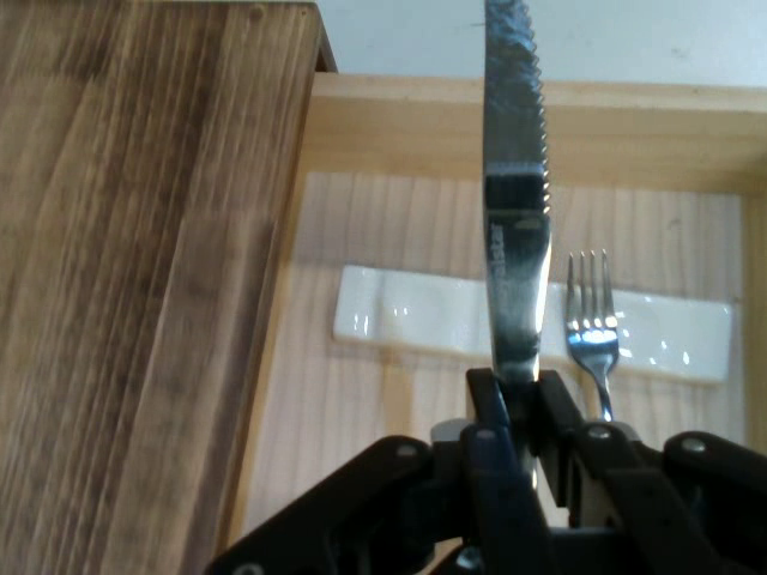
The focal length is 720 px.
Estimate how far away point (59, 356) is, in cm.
35.0
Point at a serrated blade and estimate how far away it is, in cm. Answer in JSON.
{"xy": [518, 224], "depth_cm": 15.7}
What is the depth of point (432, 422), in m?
0.42
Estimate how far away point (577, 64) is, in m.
0.52
